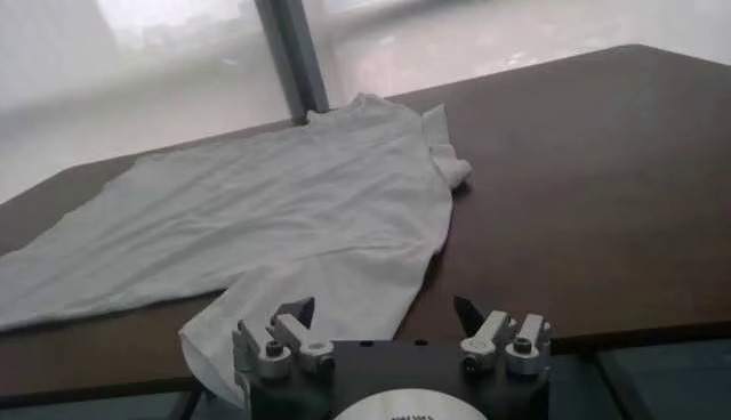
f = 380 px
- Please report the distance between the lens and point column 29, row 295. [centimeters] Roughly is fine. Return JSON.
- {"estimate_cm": 38}
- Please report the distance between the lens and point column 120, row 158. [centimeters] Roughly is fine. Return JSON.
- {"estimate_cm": 83}
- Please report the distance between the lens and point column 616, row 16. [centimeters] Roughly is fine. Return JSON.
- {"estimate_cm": 85}
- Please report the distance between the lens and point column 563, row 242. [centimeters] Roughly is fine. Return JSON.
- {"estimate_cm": 28}
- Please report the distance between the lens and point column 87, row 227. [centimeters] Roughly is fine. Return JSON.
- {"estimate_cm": 50}
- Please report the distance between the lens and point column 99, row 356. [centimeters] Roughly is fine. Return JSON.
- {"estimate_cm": 29}
